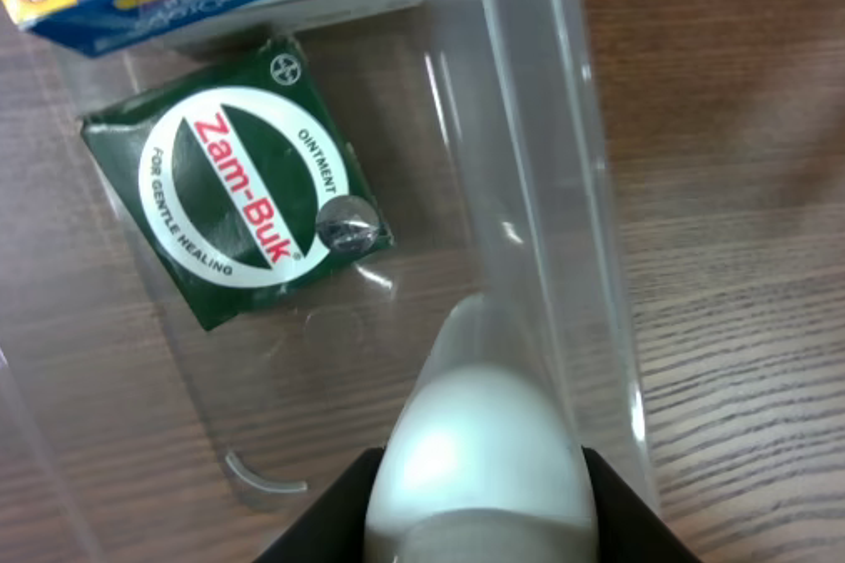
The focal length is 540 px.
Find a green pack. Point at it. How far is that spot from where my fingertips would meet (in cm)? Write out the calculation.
Where the fingertips would meet: at (480, 475), depth ≈ 9.5 cm
Green pack: at (226, 157), depth ≈ 14.9 cm
Forward = object depth - fingertip depth = 14.9 - 9.5 = 5.4 cm
Right of the fingertips ≈ -7.1 cm
Down from the fingertips ≈ -6.8 cm
Distance = √(forward² + right² + down²) = √(5.4² + (-7.1)² + (-6.8)²) = 11.2 cm
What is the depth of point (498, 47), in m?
0.189
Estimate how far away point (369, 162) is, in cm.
18.7
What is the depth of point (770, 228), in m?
0.228
